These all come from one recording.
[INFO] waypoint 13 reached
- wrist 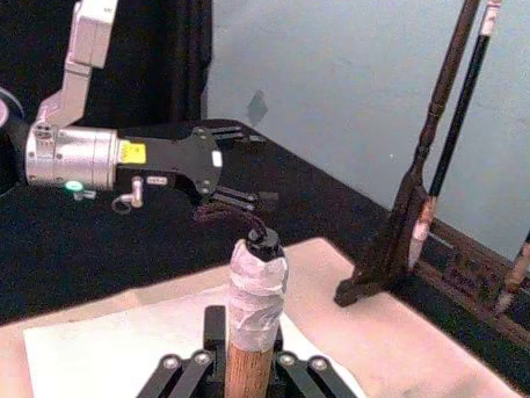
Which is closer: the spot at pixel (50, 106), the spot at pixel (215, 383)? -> The spot at pixel (215, 383).
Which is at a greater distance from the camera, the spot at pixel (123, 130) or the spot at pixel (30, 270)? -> The spot at pixel (123, 130).
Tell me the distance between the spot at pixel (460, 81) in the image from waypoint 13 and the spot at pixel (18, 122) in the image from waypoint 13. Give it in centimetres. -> Roughly 48.5 cm.
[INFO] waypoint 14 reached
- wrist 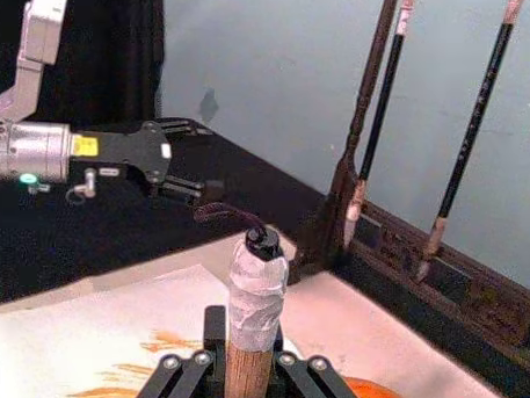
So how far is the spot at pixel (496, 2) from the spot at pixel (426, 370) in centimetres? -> Roughly 37.4 cm.
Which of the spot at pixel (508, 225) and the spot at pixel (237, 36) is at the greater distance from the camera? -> The spot at pixel (237, 36).
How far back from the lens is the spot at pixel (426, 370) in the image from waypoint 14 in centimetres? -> Roughly 42.3 cm.
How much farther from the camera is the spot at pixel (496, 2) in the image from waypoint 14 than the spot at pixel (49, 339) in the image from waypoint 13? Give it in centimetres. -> 11.1 cm.
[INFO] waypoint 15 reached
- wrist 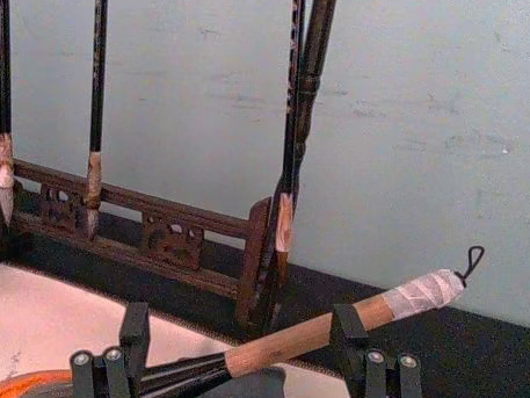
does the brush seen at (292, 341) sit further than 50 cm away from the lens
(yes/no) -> No.
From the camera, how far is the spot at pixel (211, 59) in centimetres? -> Roughly 44.5 cm.
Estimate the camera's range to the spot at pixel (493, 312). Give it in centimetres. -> Roughly 45.5 cm.
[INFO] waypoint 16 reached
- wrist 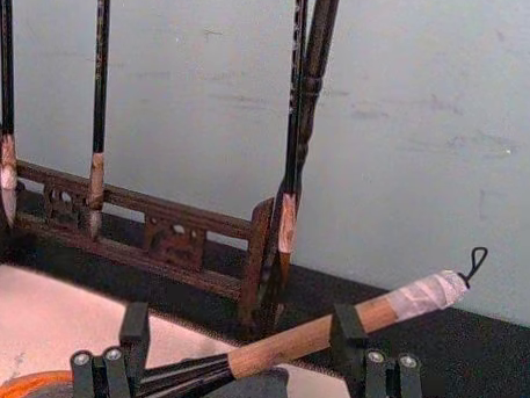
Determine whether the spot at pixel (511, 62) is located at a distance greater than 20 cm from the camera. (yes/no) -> Yes.
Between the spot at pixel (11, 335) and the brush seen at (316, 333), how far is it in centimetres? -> Roughly 23.5 cm.
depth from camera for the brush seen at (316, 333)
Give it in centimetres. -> Roughly 22.7 cm.
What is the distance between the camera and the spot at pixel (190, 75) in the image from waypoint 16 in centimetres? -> Roughly 45.7 cm.
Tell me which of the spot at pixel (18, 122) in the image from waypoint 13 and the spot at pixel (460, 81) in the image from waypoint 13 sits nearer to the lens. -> The spot at pixel (18, 122) in the image from waypoint 13.
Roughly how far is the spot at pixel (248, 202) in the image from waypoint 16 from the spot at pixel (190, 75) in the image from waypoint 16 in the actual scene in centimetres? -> Roughly 14.5 cm.
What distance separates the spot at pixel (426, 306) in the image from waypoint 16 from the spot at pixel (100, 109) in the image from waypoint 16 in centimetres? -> Roughly 23.2 cm.
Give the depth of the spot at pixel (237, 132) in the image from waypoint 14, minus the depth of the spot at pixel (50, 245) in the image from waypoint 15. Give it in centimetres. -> 44.6 cm.
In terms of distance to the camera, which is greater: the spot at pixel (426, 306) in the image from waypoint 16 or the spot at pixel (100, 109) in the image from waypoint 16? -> The spot at pixel (100, 109) in the image from waypoint 16.
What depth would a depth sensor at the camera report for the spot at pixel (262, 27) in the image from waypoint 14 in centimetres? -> Roughly 76.0 cm.
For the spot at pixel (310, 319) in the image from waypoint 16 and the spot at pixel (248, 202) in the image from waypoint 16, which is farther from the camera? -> The spot at pixel (248, 202) in the image from waypoint 16.
